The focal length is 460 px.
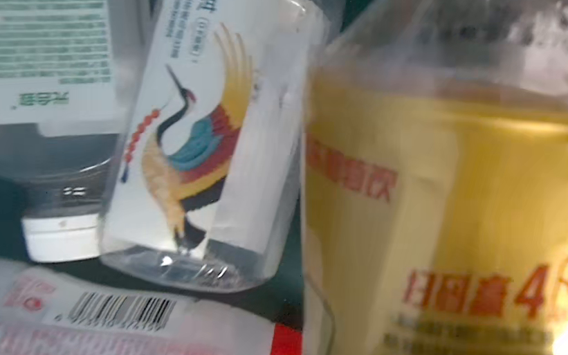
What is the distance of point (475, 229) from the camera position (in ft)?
0.185

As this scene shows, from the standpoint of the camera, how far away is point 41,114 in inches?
8.27

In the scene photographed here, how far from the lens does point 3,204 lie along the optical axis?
0.264 m

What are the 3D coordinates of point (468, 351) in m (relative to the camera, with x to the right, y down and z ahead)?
(0.025, 0.022, 0.060)

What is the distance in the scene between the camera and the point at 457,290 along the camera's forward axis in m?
0.059

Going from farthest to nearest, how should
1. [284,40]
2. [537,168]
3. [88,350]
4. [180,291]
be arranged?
[180,291] > [88,350] > [284,40] > [537,168]

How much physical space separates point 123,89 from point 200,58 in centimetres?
4.1

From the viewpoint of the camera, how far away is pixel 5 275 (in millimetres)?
217

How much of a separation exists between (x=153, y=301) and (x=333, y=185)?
0.174 metres

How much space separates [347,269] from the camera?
2.68 inches

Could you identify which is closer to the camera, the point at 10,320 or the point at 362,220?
the point at 362,220

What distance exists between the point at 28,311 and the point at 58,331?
0.012 m

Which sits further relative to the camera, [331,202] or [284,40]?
[284,40]

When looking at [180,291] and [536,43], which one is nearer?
[536,43]

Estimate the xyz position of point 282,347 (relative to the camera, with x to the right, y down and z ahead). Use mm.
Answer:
(2, 71, 220)

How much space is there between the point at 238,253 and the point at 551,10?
0.142m

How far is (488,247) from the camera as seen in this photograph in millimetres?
56

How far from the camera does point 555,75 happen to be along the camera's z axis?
0.057 meters

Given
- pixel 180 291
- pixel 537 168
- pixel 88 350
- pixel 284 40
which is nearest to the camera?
pixel 537 168

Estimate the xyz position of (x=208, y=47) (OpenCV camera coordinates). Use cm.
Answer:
(-2.4, -4.3, 17.7)

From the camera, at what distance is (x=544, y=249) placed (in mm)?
55

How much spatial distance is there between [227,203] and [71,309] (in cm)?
8.0

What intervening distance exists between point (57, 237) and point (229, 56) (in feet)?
0.327
